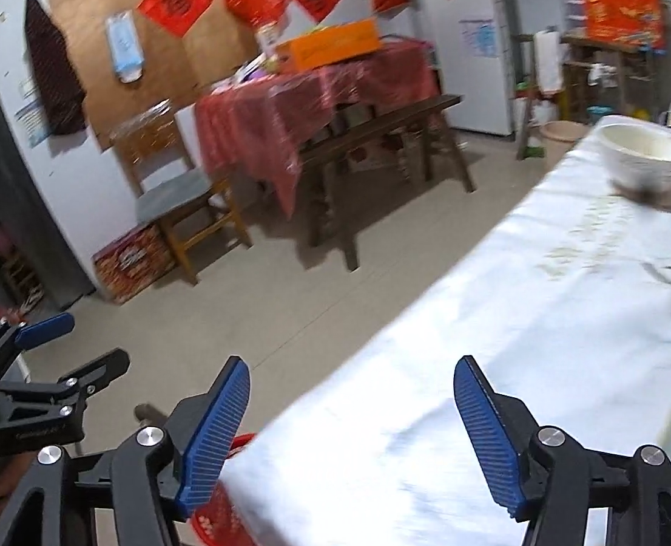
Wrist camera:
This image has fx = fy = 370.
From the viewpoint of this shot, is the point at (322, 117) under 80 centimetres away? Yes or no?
No.
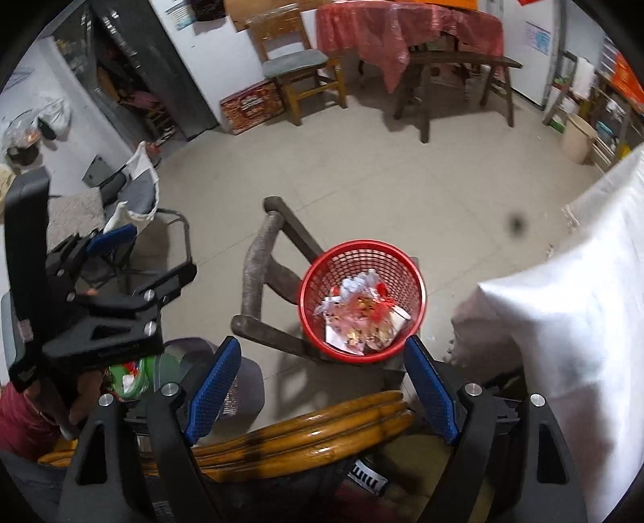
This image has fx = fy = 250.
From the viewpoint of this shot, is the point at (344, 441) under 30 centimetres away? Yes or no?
Yes.
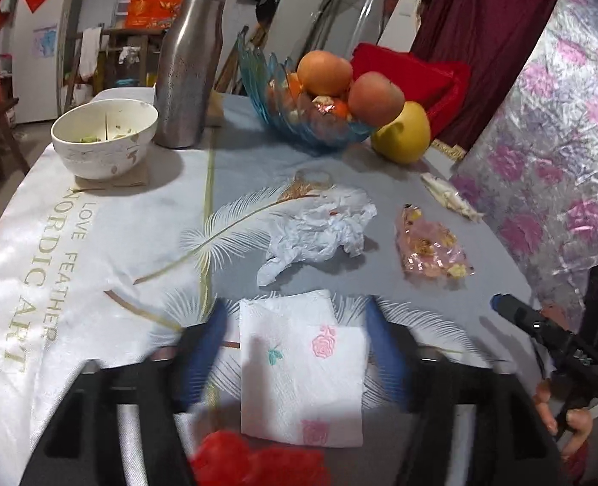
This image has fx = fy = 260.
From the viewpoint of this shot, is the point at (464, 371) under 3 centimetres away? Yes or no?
No.
